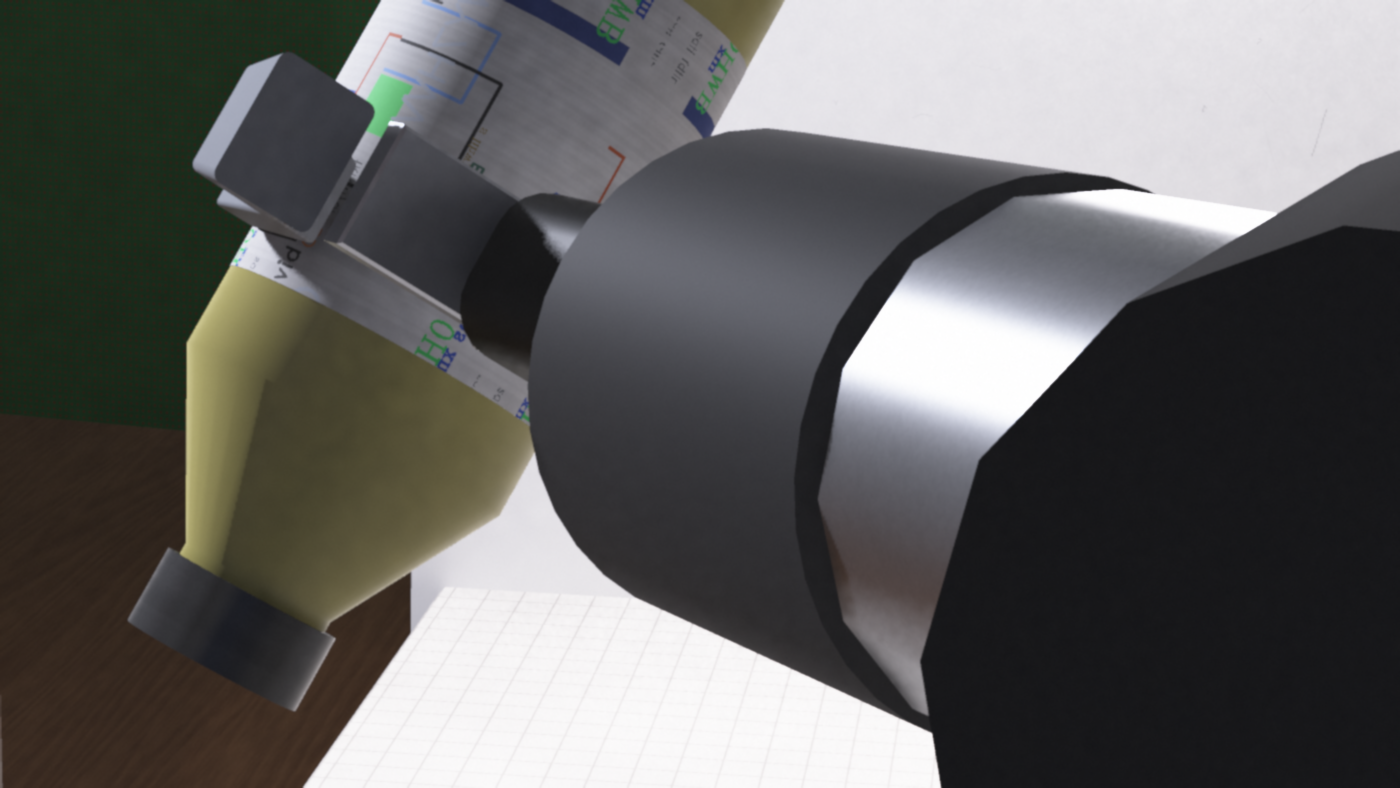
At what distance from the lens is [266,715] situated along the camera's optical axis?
9.870 feet

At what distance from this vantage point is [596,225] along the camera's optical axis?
0.38 meters

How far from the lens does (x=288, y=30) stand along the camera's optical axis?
399.1 centimetres

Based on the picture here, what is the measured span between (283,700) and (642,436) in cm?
14.3

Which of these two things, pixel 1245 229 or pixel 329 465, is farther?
pixel 329 465

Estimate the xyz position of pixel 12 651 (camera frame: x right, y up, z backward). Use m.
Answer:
(-0.713, -0.267, -3.184)

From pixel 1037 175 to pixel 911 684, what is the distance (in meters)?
0.06

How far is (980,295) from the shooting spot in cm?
31.0

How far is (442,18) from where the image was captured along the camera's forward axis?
0.47 m

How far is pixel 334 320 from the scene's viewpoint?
0.46m

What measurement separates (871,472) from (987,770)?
0.07 metres

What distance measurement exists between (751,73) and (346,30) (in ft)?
9.88

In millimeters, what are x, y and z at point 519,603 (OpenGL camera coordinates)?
(-62, -72, -1052)

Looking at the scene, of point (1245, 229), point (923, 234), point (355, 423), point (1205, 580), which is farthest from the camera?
point (355, 423)

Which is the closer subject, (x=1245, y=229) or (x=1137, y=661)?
(x=1137, y=661)

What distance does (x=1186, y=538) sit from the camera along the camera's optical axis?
0.788 ft

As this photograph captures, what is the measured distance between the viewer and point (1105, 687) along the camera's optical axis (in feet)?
0.81

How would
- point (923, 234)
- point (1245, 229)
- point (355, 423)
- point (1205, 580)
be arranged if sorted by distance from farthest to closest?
point (355, 423) → point (923, 234) → point (1245, 229) → point (1205, 580)

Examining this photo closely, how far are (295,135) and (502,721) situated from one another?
53.4 centimetres

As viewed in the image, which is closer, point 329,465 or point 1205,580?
point 1205,580

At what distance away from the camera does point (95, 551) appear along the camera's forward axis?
11.677ft

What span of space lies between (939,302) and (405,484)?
0.17 metres

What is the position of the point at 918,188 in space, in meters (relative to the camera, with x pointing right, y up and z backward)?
(0.024, 0.023, -0.337)
